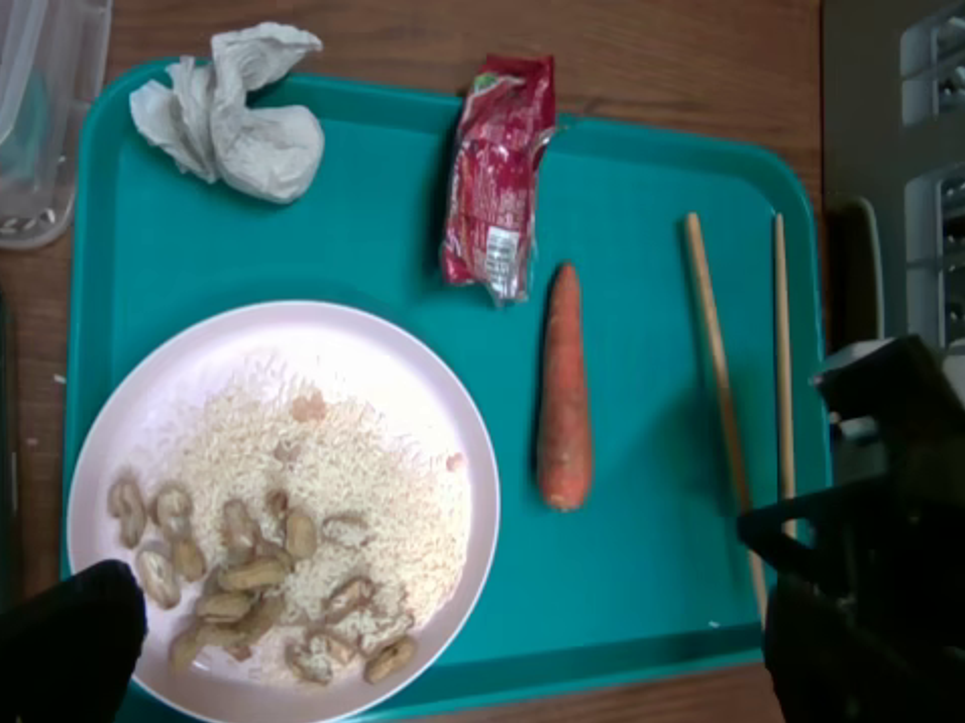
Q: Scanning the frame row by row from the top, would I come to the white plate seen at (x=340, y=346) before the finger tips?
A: Yes.
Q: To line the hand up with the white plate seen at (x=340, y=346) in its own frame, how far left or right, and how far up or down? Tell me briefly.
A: It's 5.4 centimeters left and 5.6 centimeters down.
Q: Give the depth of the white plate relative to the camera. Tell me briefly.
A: Somewhere near 31.0 centimeters.
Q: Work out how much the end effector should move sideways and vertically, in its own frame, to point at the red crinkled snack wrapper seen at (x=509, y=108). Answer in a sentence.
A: It's 2.8 centimeters right and 4.3 centimeters up in the gripper's frame.
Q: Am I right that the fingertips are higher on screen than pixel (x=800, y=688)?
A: Yes.
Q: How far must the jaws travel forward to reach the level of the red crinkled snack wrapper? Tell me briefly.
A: About 28.8 centimeters, forward only.
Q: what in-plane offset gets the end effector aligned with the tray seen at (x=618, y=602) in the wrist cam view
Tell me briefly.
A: Roughly 9.0 centimeters right and 20.3 centimeters down.
